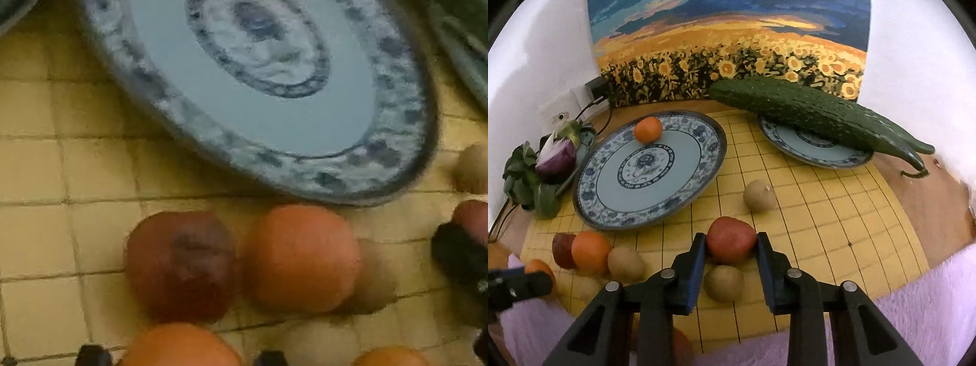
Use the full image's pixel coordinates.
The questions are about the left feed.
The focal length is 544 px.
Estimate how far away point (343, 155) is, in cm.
20.8
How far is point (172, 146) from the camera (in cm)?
18.3
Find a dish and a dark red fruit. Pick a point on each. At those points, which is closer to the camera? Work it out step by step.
Dish: pixel (14, 2), depth ≈ 15.9 cm
Dark red fruit: pixel (180, 265), depth ≈ 13.6 cm
Depths: 13.6 < 15.9
Closer to the camera: dark red fruit
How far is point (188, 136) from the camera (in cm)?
16.5
